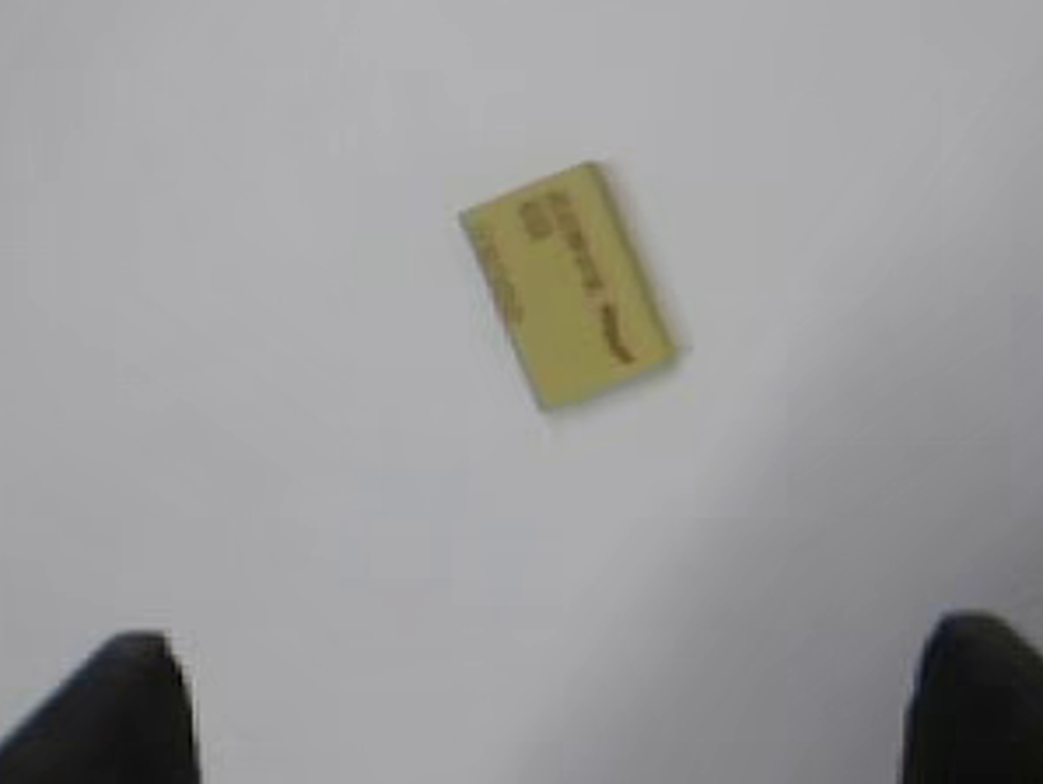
the eraser at (565, 285) overall length - 3.1 cm
the eraser at (565, 285) aperture needed - 2.1 cm
the eraser at (565, 285) z distance from camera - 24.0 cm
